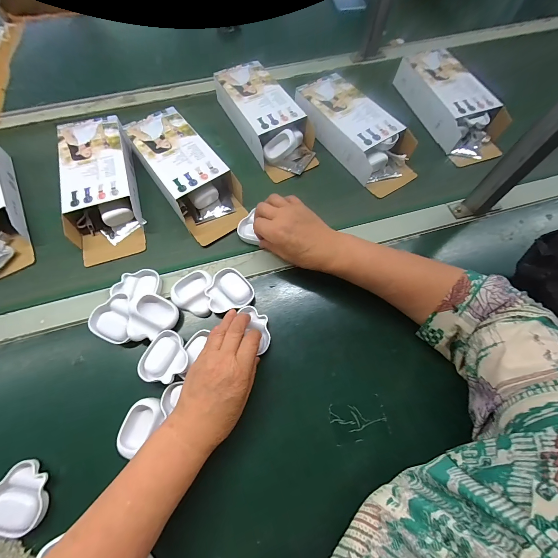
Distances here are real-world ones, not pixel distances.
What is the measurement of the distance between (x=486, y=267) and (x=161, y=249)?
1.618 ft

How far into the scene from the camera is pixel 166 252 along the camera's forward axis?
0.424 metres

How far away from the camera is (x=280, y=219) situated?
350mm

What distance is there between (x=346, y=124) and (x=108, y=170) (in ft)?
1.266

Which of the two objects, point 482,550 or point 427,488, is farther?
point 427,488

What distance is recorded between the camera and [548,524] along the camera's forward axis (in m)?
0.141

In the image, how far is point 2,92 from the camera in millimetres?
558

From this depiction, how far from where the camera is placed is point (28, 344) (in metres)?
0.362

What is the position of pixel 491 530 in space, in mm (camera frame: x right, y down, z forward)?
(136, 161, 174)

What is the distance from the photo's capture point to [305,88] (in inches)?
19.00

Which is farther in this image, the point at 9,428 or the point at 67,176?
the point at 67,176

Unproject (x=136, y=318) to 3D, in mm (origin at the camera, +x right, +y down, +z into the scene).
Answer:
(-184, 51, 349)

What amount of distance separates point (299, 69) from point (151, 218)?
448mm

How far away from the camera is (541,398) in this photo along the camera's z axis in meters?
0.206

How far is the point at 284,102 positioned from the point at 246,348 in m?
0.421

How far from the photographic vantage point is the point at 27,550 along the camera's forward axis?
278 millimetres

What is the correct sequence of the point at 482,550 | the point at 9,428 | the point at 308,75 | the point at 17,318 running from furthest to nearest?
the point at 308,75
the point at 17,318
the point at 9,428
the point at 482,550

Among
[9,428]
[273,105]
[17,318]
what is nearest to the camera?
[9,428]

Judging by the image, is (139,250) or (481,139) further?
(481,139)

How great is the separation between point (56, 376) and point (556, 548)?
1.553ft

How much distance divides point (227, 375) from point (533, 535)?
23.7cm

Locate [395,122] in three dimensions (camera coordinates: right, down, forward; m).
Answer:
(0.192, -0.258, 0.446)

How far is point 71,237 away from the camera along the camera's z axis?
40.0 centimetres
